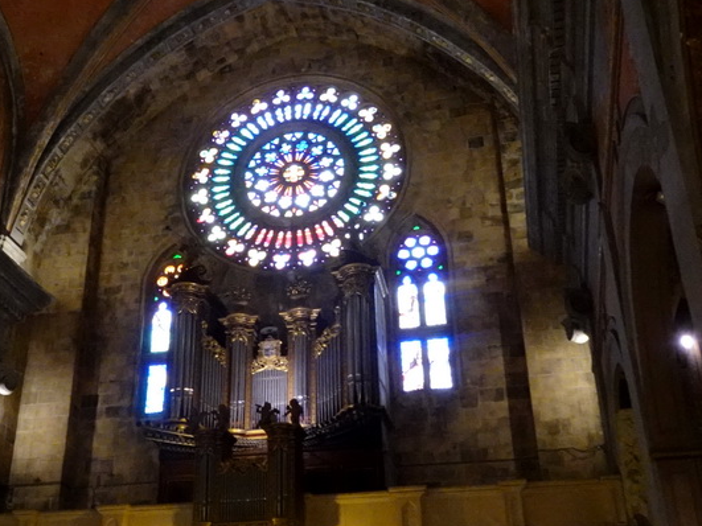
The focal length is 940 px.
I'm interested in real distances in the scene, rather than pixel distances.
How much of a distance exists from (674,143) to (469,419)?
352 inches

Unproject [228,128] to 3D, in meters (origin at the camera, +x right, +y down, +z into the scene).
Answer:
(-2.27, -2.47, 17.08)

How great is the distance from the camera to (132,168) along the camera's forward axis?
1708cm

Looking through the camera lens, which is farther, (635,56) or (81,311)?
(81,311)

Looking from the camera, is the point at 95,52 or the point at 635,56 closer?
the point at 635,56

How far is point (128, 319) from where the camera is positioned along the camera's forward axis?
1565cm

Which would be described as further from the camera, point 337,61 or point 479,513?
point 337,61

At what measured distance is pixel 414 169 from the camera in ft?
51.8

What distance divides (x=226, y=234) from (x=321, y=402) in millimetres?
4104

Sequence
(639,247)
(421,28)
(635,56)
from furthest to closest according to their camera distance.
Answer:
(421,28), (639,247), (635,56)

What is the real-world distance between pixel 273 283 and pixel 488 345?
3.71 meters

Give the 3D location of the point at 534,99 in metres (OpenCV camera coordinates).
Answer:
(1.90, -1.70, 9.91)

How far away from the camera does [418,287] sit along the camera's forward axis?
14.9 m

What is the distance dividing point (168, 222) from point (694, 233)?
40.9 ft

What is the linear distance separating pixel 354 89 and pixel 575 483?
8321mm

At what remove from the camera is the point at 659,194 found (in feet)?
24.1

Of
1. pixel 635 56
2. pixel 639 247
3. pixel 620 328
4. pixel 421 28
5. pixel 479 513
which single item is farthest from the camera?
pixel 421 28

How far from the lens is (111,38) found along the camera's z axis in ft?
49.2

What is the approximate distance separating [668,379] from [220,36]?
11.4m

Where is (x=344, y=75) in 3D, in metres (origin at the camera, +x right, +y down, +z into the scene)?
(-0.13, -3.38, 16.91)

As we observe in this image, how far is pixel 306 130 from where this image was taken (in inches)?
660

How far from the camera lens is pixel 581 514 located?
36.6 ft

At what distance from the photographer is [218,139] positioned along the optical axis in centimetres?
1702
